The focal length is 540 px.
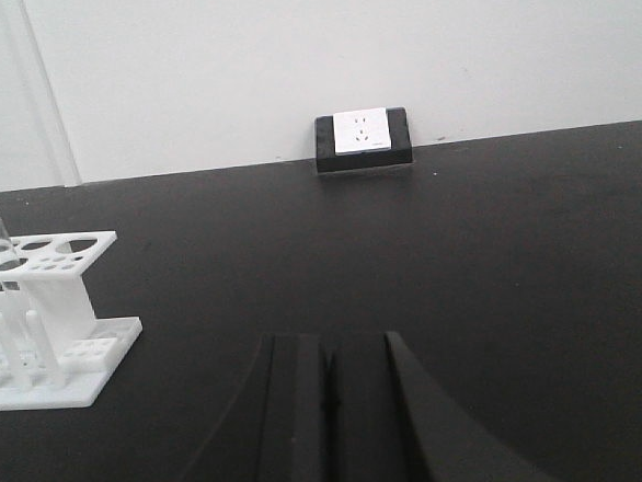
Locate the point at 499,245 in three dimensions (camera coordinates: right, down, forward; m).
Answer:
(0.173, 0.005, 0.525)

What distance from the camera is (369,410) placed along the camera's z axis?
0.089 metres

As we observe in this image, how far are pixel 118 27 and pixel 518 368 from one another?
77.1 centimetres

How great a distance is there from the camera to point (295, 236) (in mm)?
605

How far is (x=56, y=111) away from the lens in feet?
2.933

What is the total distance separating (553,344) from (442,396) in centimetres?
32.9

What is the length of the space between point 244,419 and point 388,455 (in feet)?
0.076

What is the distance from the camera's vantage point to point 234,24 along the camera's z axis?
829 millimetres

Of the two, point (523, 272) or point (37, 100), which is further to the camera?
point (37, 100)

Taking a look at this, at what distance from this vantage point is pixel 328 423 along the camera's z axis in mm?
86

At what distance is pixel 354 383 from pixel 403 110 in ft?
2.601

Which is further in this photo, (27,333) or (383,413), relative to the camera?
(27,333)

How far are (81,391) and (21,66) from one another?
2.243ft

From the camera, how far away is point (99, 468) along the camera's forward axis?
33.2 centimetres

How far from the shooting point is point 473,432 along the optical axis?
0.262ft

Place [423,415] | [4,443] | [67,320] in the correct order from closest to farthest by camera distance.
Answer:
1. [423,415]
2. [4,443]
3. [67,320]

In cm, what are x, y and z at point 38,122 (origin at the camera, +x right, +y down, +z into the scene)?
(-46.9, -19.8, 90.2)

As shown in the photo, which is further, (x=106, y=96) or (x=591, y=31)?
(x=106, y=96)

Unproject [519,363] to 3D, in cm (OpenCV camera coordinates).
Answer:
(13.5, 8.3, 36.9)

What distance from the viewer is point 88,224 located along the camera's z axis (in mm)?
722

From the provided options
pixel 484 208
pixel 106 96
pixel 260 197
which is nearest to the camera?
pixel 484 208

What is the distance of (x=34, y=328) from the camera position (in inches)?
15.26

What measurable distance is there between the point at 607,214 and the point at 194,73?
63.2 cm
